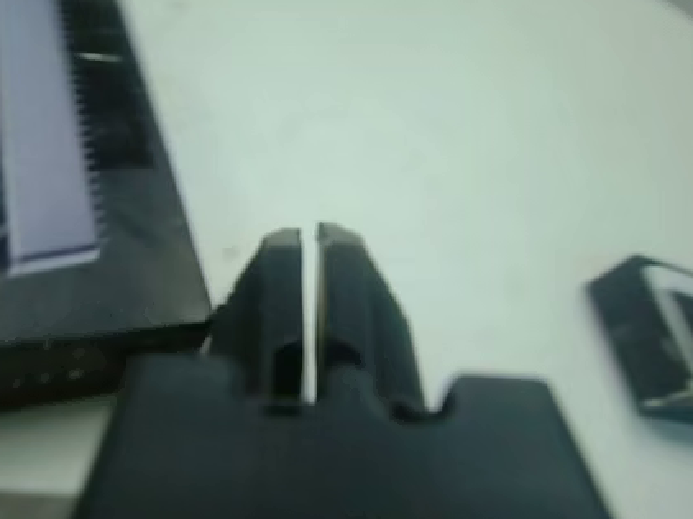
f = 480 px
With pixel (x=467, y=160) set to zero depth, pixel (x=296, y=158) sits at -4 cm.
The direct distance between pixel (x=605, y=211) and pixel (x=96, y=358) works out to 21 cm.
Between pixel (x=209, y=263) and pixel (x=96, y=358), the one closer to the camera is pixel (x=96, y=358).
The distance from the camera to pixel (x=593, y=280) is 18 cm.
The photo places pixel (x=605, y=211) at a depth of 22 cm.
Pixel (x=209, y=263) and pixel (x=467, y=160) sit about 12 cm from each other.
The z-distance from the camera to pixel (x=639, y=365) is 16 cm.
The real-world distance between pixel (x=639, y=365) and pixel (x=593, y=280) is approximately 4 cm.
